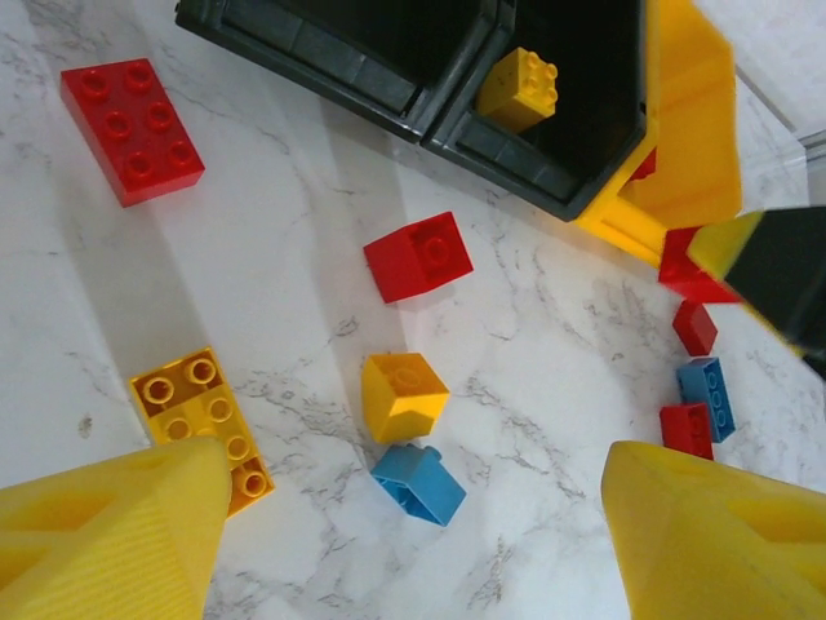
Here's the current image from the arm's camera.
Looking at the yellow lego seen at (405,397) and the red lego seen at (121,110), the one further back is the yellow lego.
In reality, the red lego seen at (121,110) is 1.3 in wide.
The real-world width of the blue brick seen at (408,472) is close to 1.7 in.
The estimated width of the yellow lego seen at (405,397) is 1.6 in.
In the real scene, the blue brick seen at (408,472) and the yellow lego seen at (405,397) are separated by 1.3 in, point to point.
